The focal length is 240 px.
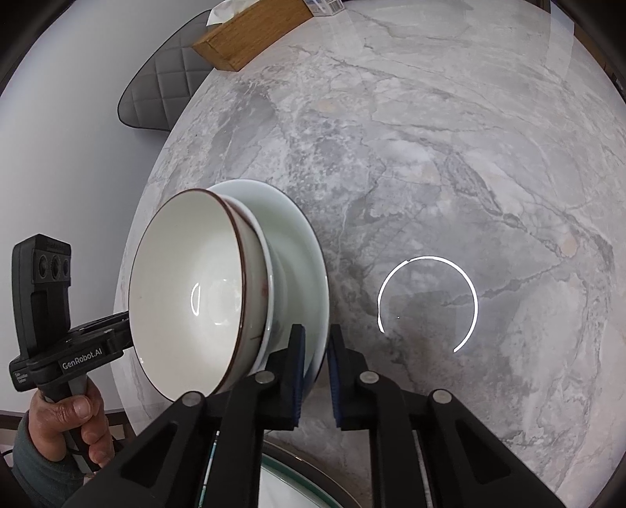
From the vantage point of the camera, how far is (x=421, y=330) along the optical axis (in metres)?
0.124

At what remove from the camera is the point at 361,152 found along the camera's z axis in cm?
15.9

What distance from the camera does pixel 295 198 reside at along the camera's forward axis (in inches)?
6.94

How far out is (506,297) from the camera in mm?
105

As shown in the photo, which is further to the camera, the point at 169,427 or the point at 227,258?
the point at 227,258

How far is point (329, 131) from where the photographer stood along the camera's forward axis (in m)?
0.175

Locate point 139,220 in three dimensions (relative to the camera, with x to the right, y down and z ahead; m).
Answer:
(-0.278, -0.080, 0.306)

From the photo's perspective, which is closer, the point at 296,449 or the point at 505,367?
the point at 505,367

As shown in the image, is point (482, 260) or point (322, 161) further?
point (322, 161)

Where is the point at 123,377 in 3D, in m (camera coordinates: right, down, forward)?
(-0.315, 0.177, 0.278)

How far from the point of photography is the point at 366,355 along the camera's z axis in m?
0.136

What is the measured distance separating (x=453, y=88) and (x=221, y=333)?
26.1cm

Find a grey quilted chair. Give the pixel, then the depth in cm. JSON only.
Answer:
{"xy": [164, 90], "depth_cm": 44.5}

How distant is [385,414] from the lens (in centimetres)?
5.8

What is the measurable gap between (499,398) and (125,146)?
1.006 metres

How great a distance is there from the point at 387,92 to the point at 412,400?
21.9 cm

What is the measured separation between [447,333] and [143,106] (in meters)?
0.822

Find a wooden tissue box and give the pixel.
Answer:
(250, 35)

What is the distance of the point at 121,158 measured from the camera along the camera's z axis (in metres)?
0.549
